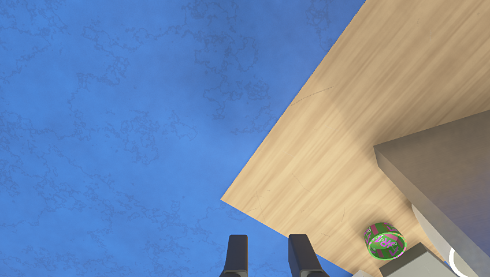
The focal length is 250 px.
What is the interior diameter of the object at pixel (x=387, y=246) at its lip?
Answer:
3.6 centimeters
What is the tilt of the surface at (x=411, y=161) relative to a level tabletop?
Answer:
90°
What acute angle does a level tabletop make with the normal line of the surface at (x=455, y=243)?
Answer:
0°
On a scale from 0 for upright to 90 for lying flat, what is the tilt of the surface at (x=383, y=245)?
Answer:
89°
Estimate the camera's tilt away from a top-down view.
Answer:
22°
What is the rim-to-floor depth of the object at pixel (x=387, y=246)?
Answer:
1.3 centimeters
